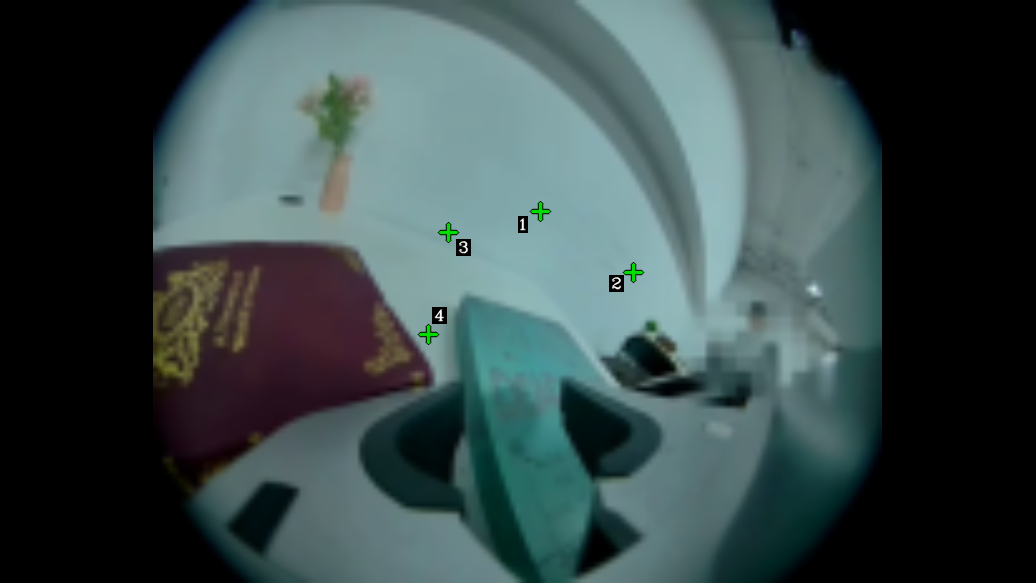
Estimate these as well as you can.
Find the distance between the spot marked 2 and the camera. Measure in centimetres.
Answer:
84.1cm
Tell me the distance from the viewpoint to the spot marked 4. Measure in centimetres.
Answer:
18.0cm
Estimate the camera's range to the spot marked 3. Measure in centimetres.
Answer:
45.8cm
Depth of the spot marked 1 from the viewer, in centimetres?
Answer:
51.4cm
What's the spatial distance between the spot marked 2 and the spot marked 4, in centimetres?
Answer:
100.8cm
